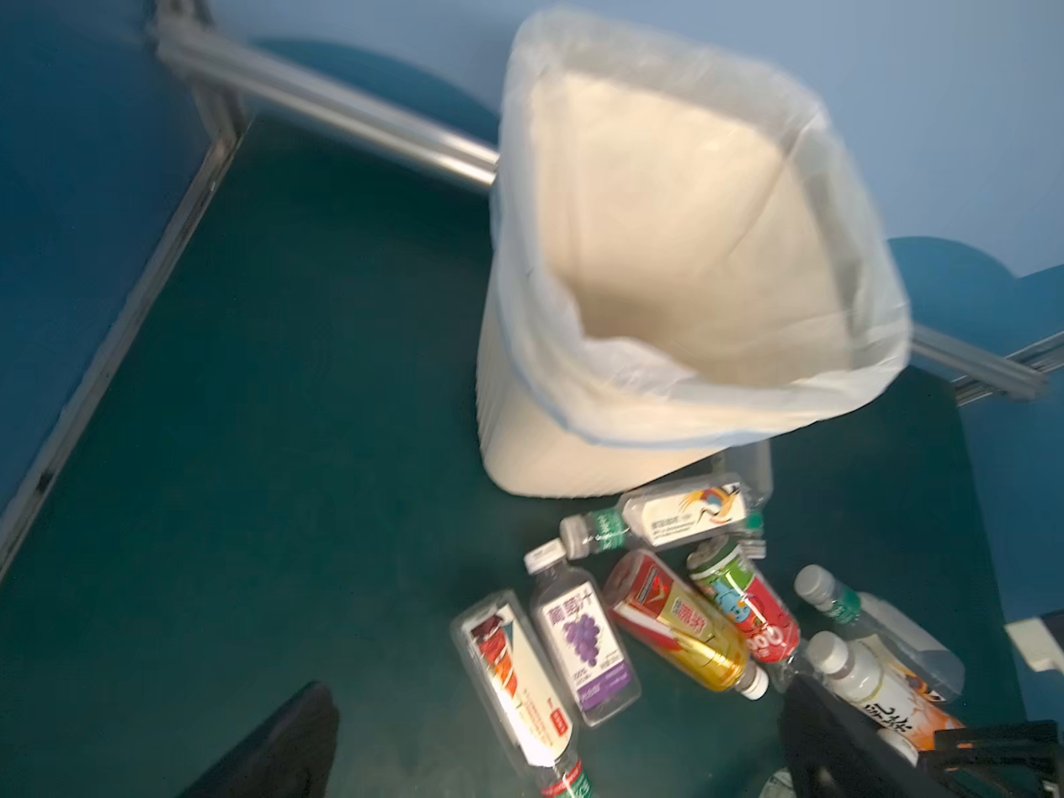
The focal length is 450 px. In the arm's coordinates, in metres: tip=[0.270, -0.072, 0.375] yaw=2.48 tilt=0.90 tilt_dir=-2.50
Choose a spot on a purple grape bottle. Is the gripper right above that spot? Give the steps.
Purple grape bottle: at (582, 641)
Going straight down, the gripper lands at: (435, 630)
Error right in the picture ~ 0.130 m
Error up in the picture ~ -0.009 m
Picture right, in the arm's axes = (cos(yaw), sin(yaw)) = (cos(2.48), sin(2.48)) = (-0.789, 0.614)
Picture up, in the arm's axes = (-sin(yaw), cos(yaw)) = (-0.614, -0.789)
Move = error right * picture right + error up * picture up = 0.130 * (-0.789, 0.614) + (-0.009) * (-0.614, -0.789) = (-0.097, 0.087) m
New position = tip + move = (0.270, -0.072) + (-0.097, 0.087) = (0.173, 0.015) m
Distance to move = sqrt((-0.097)**2 + 0.087**2) = 0.130 m
Lined up (within 0.02 m)? 0.130 >= 0.02, so no
